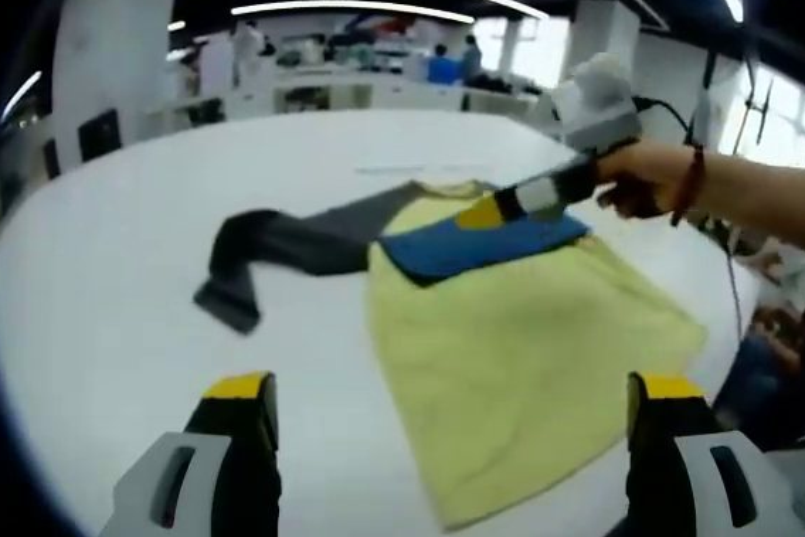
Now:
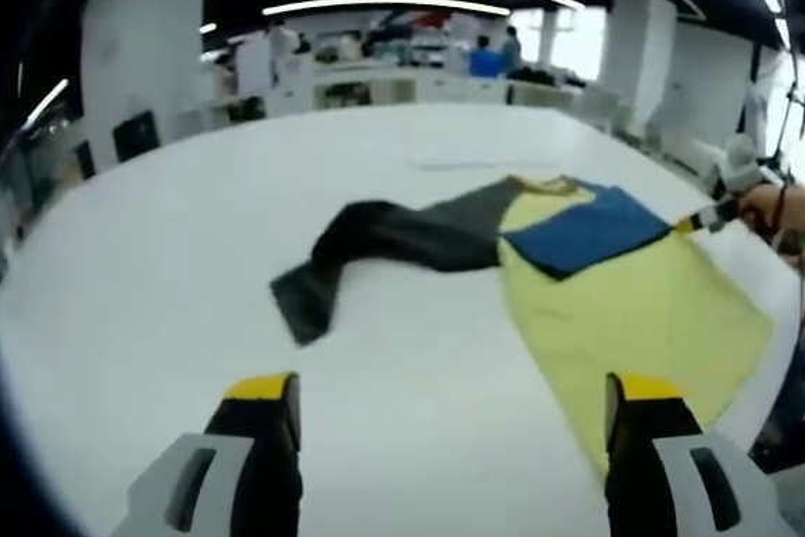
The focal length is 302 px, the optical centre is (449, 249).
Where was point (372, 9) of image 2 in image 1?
[337, 12]
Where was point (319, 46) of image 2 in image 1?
[283, 48]
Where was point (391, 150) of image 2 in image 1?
[334, 155]
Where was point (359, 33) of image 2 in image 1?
[323, 37]
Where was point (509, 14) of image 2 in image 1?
[473, 22]
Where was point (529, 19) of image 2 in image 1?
[492, 27]
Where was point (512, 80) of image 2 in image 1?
[468, 87]
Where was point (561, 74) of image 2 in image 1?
[520, 82]
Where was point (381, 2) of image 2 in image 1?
[347, 6]
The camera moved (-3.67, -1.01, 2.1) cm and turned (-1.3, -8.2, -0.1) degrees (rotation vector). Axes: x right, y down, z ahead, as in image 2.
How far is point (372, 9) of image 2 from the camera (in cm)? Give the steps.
Match in image 1: (337, 12)
Lens distortion: too large to triangulate
Depth ≈ 445.7 cm
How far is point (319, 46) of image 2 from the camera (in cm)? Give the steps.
Match in image 1: (283, 48)
Lens distortion: too large to triangulate
Depth ≈ 453.0 cm
